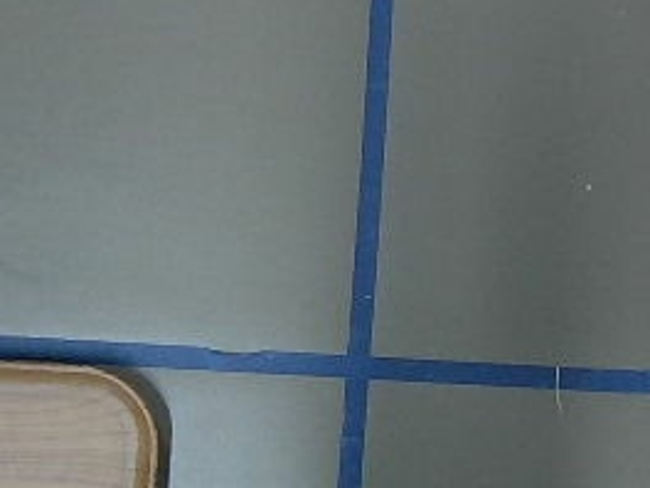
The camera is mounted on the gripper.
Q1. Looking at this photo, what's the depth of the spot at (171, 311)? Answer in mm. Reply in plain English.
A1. In this image, the depth of the spot at (171, 311) is roughly 495 mm.

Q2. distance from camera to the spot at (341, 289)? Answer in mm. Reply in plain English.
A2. The distance from the camera to the spot at (341, 289) is 495 mm.

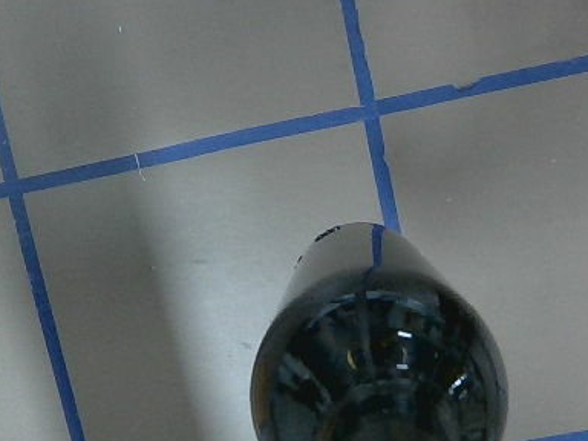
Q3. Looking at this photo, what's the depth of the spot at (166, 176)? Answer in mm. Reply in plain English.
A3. In this image, the depth of the spot at (166, 176) is roughly 471 mm.

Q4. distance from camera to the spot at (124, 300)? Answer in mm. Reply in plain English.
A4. The distance from the camera to the spot at (124, 300) is 485 mm.

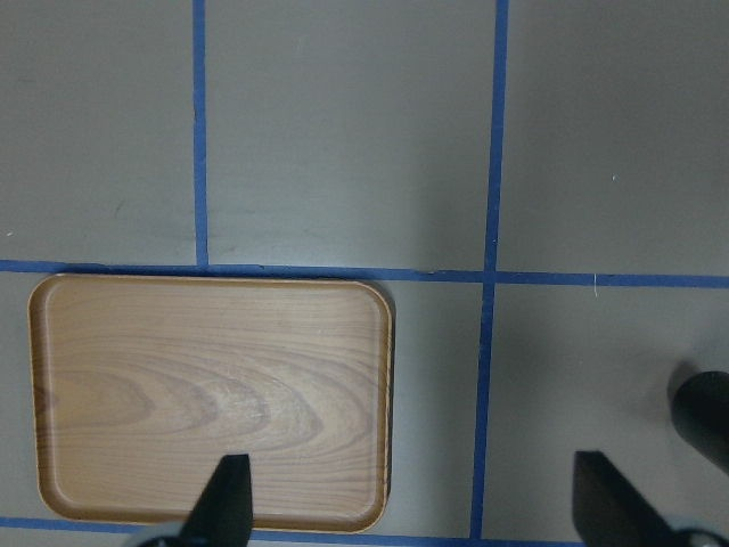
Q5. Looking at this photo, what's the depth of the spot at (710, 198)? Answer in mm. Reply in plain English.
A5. In this image, the depth of the spot at (710, 198) is roughly 429 mm.

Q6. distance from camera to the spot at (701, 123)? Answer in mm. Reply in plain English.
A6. The distance from the camera to the spot at (701, 123) is 423 mm.

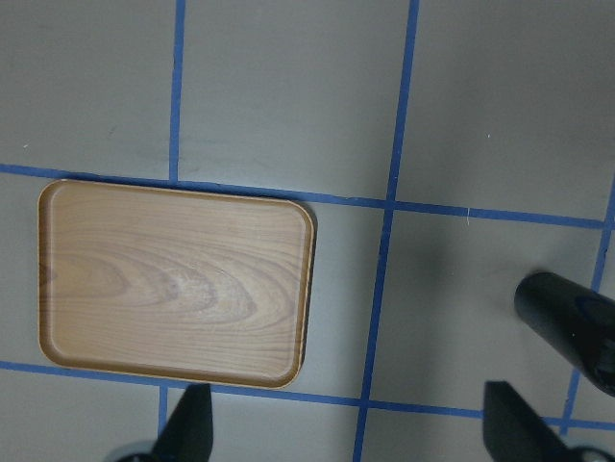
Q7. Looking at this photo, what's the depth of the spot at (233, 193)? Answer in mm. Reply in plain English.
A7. In this image, the depth of the spot at (233, 193) is roughly 497 mm.

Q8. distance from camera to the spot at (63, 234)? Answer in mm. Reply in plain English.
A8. The distance from the camera to the spot at (63, 234) is 508 mm.

